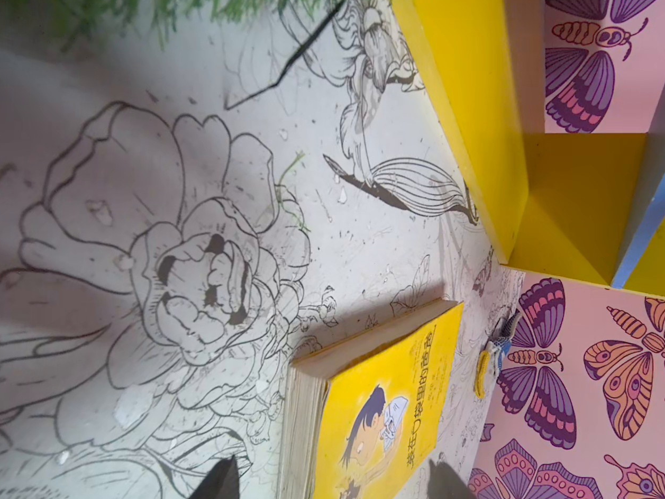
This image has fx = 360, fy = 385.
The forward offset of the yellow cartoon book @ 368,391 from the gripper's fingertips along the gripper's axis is 89 millimeters.
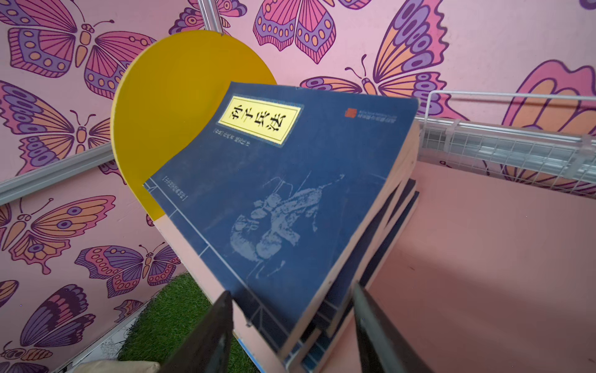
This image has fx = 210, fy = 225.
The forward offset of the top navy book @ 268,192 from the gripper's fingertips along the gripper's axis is 53 millimeters.
